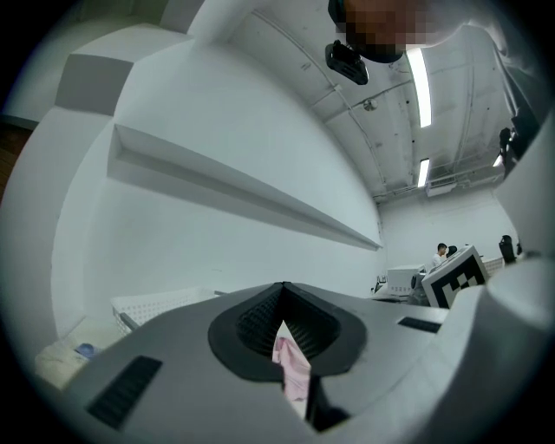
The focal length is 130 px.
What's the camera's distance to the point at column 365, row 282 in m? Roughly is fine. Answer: The depth is 2.1 meters.
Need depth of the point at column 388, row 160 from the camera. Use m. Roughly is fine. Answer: I'd say 2.3 meters.
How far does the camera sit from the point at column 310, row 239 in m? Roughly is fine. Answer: It's roughly 1.1 meters from the lens.
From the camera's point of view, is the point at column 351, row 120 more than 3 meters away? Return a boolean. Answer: False
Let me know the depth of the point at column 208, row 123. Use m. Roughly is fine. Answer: About 0.5 meters.
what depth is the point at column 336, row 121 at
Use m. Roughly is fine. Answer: Estimated at 1.6 meters.
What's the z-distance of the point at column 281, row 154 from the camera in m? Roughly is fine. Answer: About 0.8 meters.
